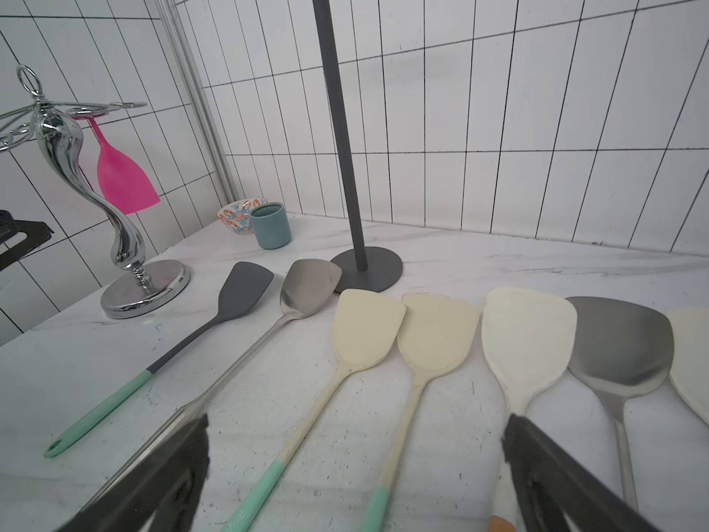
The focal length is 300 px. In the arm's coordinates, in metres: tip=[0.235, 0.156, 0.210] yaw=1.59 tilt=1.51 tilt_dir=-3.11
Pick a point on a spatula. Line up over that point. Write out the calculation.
Spatula: pixel (527, 318)
Spot straight below the gripper: below the picture
Gap right in the picture ~ 0.177 m
Gap up in the picture ~ 0.211 m
Picture right, in the arm's axes = (cos(yaw), sin(yaw)) = (cos(1.59), sin(1.59)) = (-0.019, 1.000)
Picture up, in the arm's axes = (-sin(yaw), cos(yaw)) = (-1.000, -0.019)
Move = gap right * picture right + gap up * picture up = 0.177 * (-0.019, 1.000) + 0.211 * (-1.000, -0.019) = (-0.214, 0.173) m
Target = tip + move = (0.235, 0.156) + (-0.214, 0.173) = (0.021, 0.329) m
Length of the move = sqrt((-0.214)**2 + 0.173**2) = 0.275 m
Lined up to begin with (within 0.02 m)? 0.275 >= 0.02, so no
